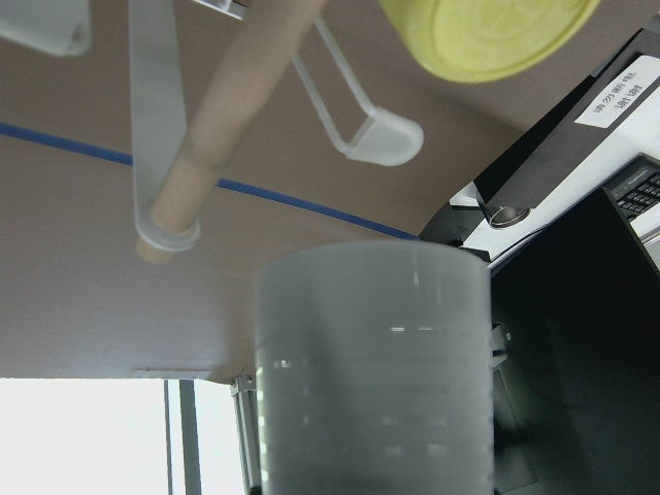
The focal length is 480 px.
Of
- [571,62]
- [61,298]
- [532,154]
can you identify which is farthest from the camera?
[532,154]

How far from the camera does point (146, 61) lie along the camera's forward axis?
191 millimetres

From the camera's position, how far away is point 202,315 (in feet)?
1.806

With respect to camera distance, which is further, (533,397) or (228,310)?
(228,310)

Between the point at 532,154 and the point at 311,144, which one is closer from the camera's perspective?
the point at 311,144

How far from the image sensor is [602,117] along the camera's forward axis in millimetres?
477

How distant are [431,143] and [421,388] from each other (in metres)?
0.326

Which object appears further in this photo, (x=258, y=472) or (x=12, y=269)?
(x=258, y=472)

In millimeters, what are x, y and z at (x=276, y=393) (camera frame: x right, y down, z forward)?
(-13, 35, 112)

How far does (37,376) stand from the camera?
1.911 ft

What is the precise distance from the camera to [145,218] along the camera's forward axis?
0.466 feet

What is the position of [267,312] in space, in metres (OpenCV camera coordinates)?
(-0.016, 0.017, 0.118)

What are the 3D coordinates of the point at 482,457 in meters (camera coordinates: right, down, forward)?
(0.034, 0.047, 0.106)

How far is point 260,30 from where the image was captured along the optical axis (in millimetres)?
100

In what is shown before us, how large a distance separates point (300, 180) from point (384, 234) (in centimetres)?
13.2

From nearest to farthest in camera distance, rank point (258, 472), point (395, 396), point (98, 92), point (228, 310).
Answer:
point (395, 396) < point (98, 92) < point (228, 310) < point (258, 472)

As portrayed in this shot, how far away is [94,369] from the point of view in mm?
603

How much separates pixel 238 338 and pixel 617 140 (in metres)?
0.563

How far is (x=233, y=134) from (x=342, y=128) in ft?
0.829

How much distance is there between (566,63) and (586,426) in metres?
0.323

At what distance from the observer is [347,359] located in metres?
0.102

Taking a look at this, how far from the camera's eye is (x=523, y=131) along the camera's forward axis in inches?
16.23

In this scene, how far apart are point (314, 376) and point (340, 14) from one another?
9.80 inches
